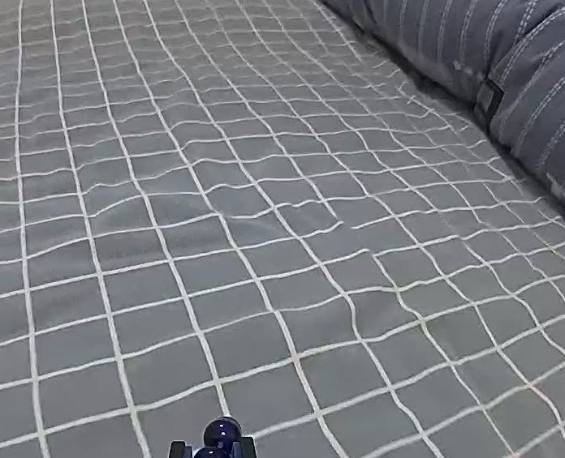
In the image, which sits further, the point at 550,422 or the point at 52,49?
the point at 52,49

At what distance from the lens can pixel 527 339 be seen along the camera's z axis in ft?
1.072

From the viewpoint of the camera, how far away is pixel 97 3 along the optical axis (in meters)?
0.696

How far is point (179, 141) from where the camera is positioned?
0.465 metres

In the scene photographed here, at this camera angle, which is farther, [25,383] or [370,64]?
[370,64]

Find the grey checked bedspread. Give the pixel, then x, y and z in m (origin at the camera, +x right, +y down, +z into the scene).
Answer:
[51,198], at (-0.184, -0.031, 0.374)

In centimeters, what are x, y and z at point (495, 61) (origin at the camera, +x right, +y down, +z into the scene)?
(26.2, -21.6, 55.2)

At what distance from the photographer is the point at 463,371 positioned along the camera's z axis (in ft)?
0.971

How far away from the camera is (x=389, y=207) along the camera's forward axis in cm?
43.3

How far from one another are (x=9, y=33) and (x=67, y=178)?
394 mm

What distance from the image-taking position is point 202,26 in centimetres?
70.2

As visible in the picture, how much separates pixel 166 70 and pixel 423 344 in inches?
17.79

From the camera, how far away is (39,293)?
29.2 cm

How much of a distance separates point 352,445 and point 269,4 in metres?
0.746

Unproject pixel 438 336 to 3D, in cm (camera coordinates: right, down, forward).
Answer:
(10.6, 6.7, 31.7)

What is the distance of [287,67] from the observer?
0.646 m

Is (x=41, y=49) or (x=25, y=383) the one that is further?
(x=41, y=49)

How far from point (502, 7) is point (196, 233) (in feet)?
1.473
